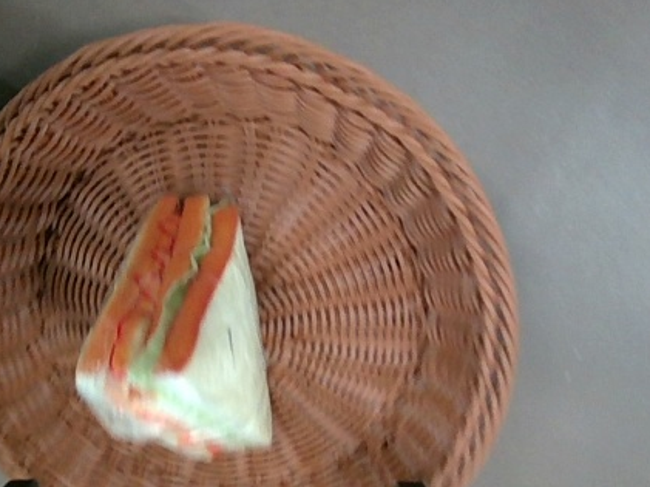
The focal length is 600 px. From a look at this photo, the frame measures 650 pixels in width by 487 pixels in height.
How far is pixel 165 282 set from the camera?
0.813 feet

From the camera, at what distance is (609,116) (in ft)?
1.032

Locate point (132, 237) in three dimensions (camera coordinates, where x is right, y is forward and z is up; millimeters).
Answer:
(-104, 316, 3)

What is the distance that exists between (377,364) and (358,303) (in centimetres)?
3.6

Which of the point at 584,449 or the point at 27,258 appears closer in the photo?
the point at 27,258

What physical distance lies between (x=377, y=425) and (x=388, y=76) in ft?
0.615

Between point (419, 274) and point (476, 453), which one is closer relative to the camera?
point (476, 453)

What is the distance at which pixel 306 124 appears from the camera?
0.990 ft

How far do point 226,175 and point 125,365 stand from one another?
0.427 feet

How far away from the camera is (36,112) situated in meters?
0.269

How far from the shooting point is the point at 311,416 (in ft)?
1.112

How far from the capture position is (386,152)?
28.1 centimetres

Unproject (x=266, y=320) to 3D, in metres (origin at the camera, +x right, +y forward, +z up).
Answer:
(-0.032, 0.324, -0.042)

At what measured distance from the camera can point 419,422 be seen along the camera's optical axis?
0.318m

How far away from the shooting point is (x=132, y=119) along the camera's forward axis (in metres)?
0.303

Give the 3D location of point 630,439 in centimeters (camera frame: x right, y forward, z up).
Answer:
(17.3, 34.9, -11.2)

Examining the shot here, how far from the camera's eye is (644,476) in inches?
13.90

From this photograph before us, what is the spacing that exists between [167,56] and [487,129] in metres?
0.161

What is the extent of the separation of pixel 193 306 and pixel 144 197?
0.102 meters

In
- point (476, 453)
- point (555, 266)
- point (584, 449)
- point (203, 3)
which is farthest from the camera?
point (584, 449)

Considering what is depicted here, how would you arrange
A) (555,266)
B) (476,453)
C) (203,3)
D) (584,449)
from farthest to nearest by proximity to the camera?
(584,449)
(555,266)
(203,3)
(476,453)

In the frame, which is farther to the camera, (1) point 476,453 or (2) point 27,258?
(2) point 27,258

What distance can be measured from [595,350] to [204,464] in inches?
9.17
